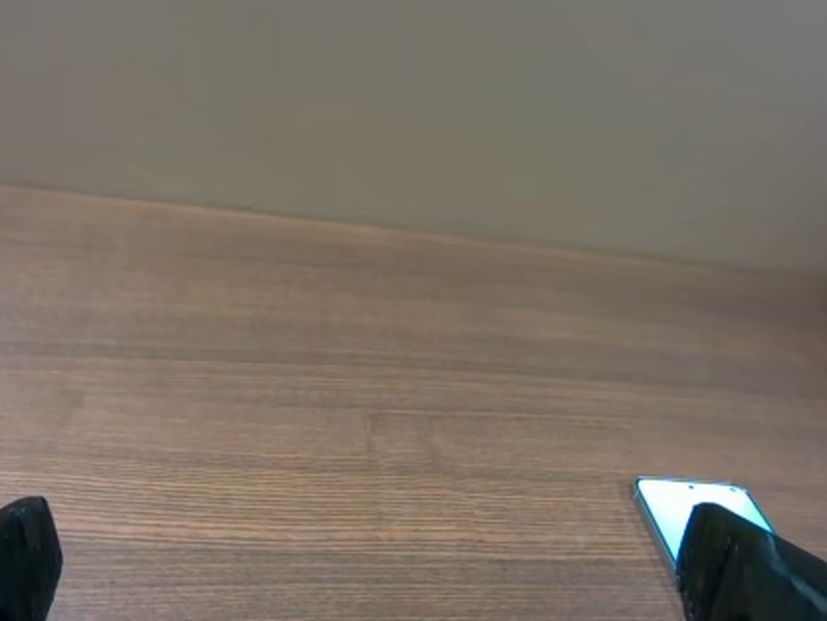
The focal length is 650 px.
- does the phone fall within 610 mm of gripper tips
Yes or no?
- yes
